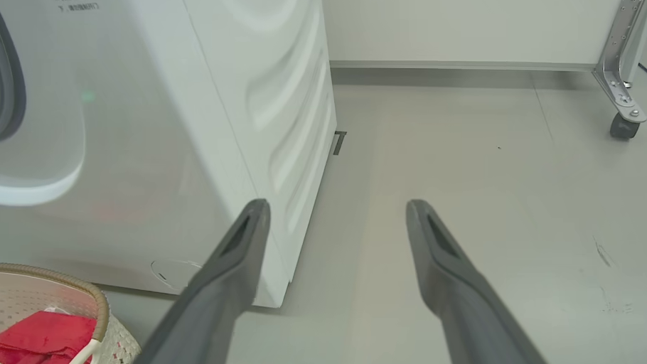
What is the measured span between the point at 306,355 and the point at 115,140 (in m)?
0.353

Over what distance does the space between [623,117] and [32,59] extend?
0.897m

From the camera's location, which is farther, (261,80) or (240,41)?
(261,80)

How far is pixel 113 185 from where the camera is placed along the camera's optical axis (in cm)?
33.7

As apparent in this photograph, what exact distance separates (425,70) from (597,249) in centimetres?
64.3

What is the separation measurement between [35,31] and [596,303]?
68.6cm

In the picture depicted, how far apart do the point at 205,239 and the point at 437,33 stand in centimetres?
69.3

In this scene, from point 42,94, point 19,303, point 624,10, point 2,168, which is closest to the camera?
point 42,94

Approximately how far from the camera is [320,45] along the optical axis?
0.651 meters

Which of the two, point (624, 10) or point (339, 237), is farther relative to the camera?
point (624, 10)

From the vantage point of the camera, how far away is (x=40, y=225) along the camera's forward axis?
1.389 feet

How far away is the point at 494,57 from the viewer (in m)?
0.809

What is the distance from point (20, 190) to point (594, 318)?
744mm

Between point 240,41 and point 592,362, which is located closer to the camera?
point 240,41

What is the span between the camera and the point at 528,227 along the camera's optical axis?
574 mm

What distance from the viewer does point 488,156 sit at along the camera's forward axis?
71.0 centimetres

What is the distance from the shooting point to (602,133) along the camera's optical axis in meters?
0.722

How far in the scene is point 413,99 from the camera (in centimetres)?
90.0

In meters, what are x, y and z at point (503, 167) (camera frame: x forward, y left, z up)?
(0.684, -0.347, 0.028)

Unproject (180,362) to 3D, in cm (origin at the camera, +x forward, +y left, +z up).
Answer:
(5.9, 2.6, -3.2)

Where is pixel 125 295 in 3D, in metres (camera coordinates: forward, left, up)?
(0.552, 0.326, -0.185)

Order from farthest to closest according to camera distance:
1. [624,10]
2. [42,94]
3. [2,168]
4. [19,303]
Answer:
1. [624,10]
2. [19,303]
3. [2,168]
4. [42,94]

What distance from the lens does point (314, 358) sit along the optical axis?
45.5 cm
